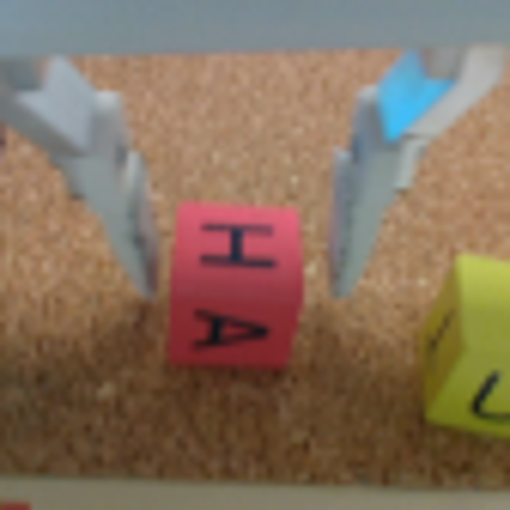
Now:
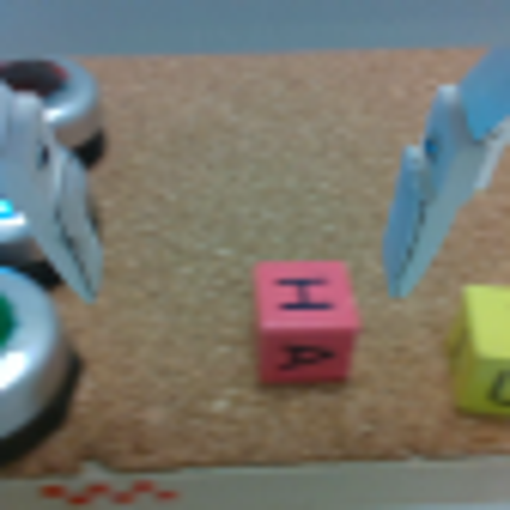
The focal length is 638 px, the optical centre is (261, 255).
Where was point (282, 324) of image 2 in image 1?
[197, 285]
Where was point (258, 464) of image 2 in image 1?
[145, 476]
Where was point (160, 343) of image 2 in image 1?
[43, 301]
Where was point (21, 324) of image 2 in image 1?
out of view
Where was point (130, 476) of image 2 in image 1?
out of view
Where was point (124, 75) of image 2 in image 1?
out of view
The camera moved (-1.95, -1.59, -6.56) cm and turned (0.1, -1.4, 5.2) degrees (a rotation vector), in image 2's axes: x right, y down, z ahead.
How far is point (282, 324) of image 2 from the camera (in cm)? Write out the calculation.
Same point in image 1: (197, 285)
Lens distortion: small
Corrected for the turn = (197, 285) rotated by (-0.1, 1.4, -5.2) degrees = (216, 291)
Disparity in x = 216 - 282 = -66 px
Pixels from centre = 216 - 261 = -45 px
Depth = (focal length · move right - pixels from centre · move ahead) / disparity = (638 · (-1.95) - (-45) · (-6.56)) / (-66) = (-1244.1 - 295.2) / (-66) = -1539.3 / (-66) = 23.3 cm
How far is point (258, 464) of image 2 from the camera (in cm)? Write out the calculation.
Same point in image 1: (145, 476)
Lens distortion: small
Corrected for the turn = (145, 476) rotated by (-0.1, 1.4, -5.2) degrees = (181, 485)
Disparity in x = 181 - 258 = -77 px
Pixels from centre = 181 - 261 = -80 px
Depth = (focal length · move right - pixels from centre · move ahead) / disparity = (638 · (-1.95) - (-80) · (-6.56)) / (-77) = (-1244.1 - 524.8) / (-77) = -1768.9 / (-77) = 23.0 cm
